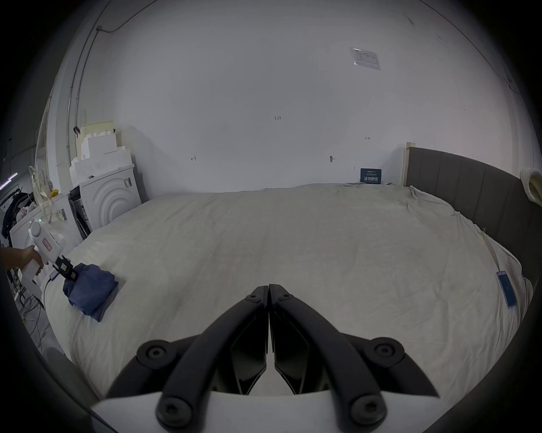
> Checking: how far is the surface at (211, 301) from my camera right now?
Close to 28.0 centimetres.
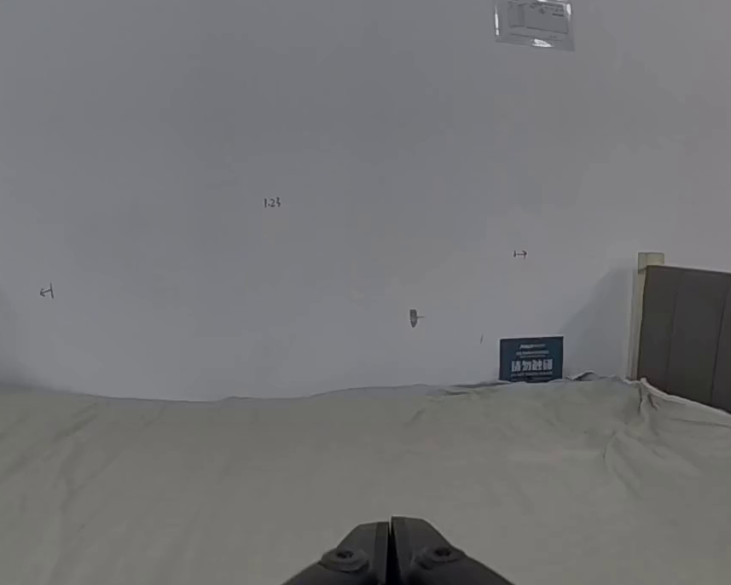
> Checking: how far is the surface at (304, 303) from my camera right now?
Close to 115.6 centimetres.
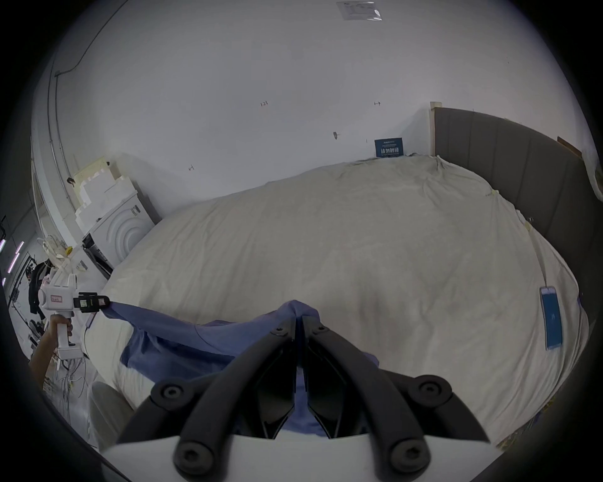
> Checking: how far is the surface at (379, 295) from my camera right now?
Close to 30.5 centimetres.
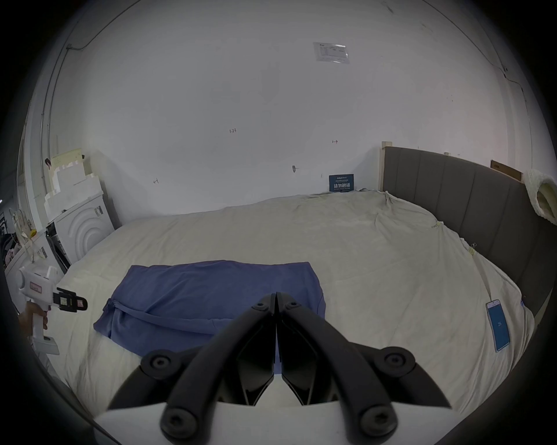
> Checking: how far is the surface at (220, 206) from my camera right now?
Close to 104.8 centimetres.
